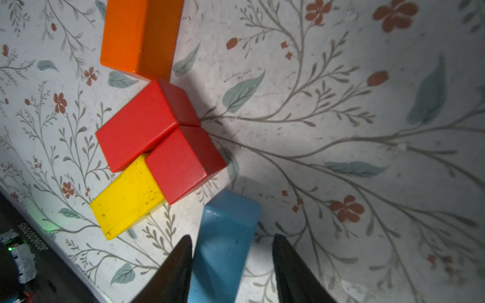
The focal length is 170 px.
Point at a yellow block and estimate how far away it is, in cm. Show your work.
Location: (126, 199)
Edge pixels: (113, 180), (143, 216)
Span in pixels = sqrt((143 - 113)^2 + (216 - 180)^2) = 47 px
Physical span: about 2.8 cm
Distance = focal length * physical span / span in pixels = 170 * 2.8 / 47 = 10.1 cm
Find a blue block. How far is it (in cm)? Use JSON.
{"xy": [223, 244], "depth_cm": 8.7}
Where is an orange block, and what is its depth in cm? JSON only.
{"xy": [138, 34], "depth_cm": 9.4}
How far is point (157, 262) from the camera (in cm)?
13.7
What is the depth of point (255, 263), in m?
0.11
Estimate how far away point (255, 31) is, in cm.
10.3
